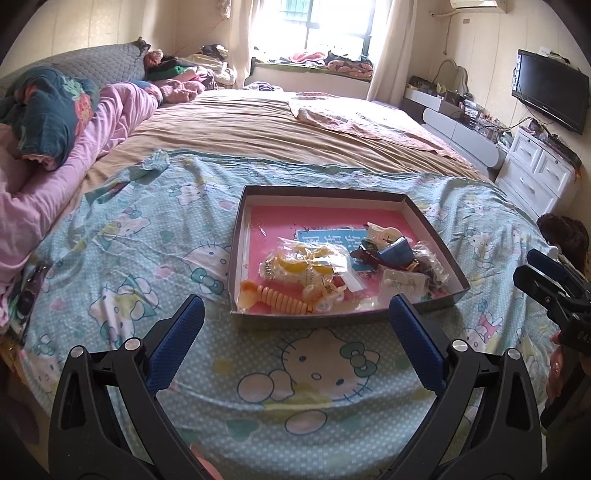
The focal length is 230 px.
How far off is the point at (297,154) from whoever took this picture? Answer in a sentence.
I'd estimate 57.2 cm.

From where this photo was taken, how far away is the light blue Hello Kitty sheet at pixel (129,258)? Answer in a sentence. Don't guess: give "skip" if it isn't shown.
It's 25.9 cm away.

